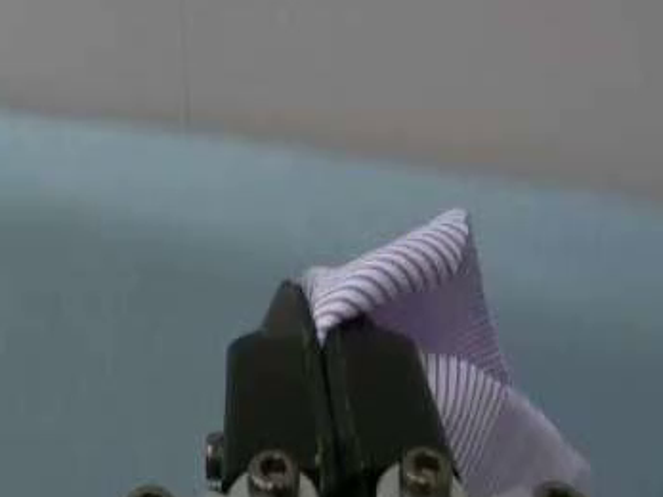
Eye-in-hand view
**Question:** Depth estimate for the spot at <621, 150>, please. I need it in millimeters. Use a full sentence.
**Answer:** In camera coordinates, the spot at <621, 150> has a depth of 498 mm.

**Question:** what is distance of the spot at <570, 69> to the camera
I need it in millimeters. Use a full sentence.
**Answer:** From where the picture was taken, the spot at <570, 69> is about 492 mm away.

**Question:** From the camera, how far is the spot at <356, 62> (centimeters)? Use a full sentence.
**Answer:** The spot at <356, 62> is at a depth of 51.8 cm.

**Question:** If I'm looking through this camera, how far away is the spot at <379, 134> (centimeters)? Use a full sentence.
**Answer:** The camera is separated from the spot at <379, 134> by 53.0 cm.

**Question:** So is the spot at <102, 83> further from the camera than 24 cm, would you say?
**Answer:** yes

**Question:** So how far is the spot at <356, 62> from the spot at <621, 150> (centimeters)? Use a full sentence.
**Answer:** Going straight from the spot at <356, 62> to the spot at <621, 150> covers 20.5 cm.

